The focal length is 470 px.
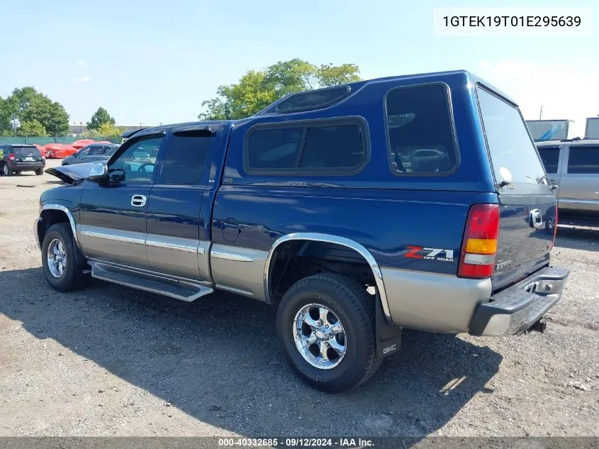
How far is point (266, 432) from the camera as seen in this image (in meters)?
2.95

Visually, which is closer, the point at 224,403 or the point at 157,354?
the point at 224,403

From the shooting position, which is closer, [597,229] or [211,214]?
[211,214]

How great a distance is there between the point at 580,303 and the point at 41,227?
21.9ft

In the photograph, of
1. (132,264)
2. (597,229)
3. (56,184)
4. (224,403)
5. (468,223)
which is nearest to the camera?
(468,223)

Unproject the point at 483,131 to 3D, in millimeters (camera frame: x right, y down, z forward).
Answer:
(1161, -587, 2957)

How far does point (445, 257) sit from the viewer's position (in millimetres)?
2811

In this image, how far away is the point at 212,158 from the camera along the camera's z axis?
4.21m

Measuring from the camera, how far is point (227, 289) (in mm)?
4031

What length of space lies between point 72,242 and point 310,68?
1968 inches

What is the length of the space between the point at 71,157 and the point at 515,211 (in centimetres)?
2319

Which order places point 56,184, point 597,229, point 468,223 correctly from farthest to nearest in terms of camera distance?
1. point 56,184
2. point 597,229
3. point 468,223

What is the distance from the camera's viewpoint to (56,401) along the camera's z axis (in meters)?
3.31

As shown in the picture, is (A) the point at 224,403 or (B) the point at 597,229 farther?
(B) the point at 597,229

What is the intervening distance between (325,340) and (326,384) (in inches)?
11.9

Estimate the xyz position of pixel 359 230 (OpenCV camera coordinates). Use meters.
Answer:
(0.40, 0.04, 3.13)

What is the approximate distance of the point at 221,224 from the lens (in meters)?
3.95

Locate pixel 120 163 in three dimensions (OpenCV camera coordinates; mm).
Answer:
(-1962, -669, 5137)

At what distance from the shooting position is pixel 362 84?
3494mm

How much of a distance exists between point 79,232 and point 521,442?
15.7ft

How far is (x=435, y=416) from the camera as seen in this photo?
10.3 feet

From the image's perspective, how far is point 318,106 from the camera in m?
3.67

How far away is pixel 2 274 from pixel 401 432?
599 centimetres
